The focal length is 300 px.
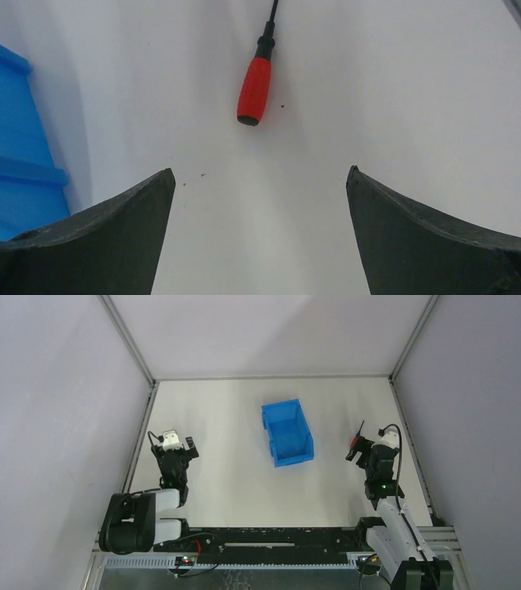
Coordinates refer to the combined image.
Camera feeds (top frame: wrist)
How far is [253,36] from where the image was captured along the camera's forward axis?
28.2cm

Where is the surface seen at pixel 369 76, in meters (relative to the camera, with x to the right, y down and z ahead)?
(0.092, -0.060, 0.254)

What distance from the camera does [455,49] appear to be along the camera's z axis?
24.6cm

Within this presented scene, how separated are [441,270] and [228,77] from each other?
23.7 centimetres

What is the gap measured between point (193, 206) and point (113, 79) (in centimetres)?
15.5

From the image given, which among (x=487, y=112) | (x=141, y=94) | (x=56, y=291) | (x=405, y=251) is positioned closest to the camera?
(x=56, y=291)

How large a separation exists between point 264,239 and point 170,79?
171mm

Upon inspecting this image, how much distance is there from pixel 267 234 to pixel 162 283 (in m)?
0.093

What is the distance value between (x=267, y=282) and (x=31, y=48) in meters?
0.345

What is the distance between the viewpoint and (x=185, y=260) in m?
0.245

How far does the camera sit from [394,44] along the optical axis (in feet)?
0.841

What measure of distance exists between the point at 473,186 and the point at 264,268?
0.167 meters

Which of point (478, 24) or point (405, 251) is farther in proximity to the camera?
point (478, 24)

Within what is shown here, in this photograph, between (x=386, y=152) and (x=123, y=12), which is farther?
(x=123, y=12)

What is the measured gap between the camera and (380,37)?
0.853 feet

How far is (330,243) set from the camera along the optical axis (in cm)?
22.9

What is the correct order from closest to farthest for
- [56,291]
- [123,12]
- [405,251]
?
[56,291]
[405,251]
[123,12]

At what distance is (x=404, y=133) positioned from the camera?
9.36 inches

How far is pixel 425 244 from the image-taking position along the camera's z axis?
0.258ft

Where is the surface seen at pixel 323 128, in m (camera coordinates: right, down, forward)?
(0.052, -0.016, 0.250)

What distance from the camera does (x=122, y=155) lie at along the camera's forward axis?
27.8 cm

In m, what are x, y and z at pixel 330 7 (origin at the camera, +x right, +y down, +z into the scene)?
(0.065, -0.129, 0.276)

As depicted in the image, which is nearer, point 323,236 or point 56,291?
point 56,291
